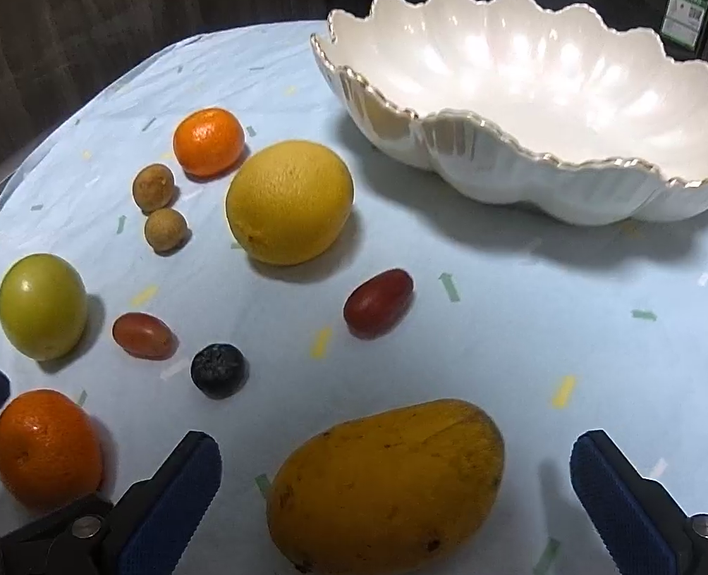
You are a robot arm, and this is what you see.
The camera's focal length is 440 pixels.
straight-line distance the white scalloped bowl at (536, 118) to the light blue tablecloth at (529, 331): 7 inches
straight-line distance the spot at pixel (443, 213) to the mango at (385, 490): 6 inches
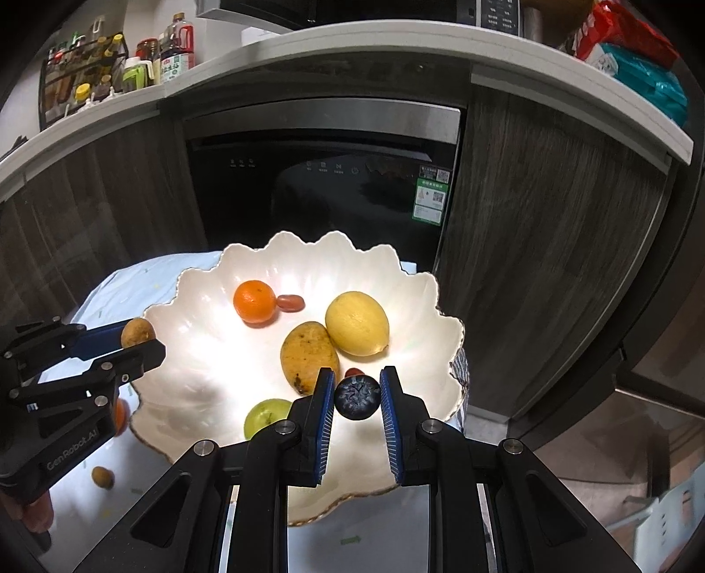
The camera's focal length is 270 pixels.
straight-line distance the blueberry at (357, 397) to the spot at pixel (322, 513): 3 inches
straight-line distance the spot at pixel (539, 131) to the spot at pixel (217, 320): 17 inches
